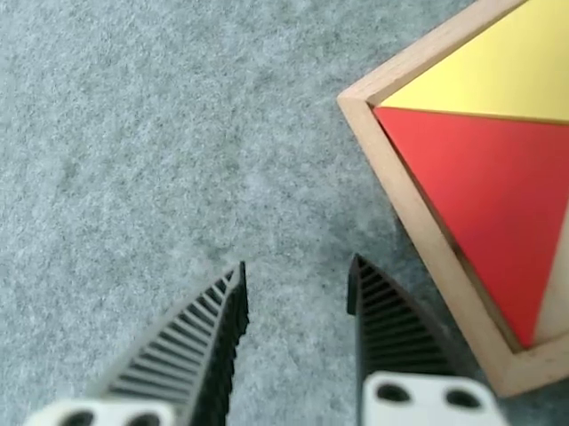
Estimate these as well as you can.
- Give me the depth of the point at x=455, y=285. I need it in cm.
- 13.4 cm
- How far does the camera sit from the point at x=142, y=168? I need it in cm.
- 22.3 cm
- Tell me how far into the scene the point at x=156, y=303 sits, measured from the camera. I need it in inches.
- 7.9 in
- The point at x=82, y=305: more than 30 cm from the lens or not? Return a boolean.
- False
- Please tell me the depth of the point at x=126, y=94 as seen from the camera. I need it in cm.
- 24.2 cm
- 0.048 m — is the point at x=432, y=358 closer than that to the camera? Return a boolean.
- False
